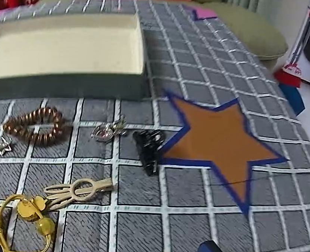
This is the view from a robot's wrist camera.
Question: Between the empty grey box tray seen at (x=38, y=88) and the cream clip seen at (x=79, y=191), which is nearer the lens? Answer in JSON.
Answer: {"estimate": "cream clip"}

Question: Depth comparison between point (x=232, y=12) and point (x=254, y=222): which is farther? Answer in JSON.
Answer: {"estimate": "point (x=232, y=12)"}

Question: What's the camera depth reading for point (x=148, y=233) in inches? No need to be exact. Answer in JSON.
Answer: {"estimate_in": 6}

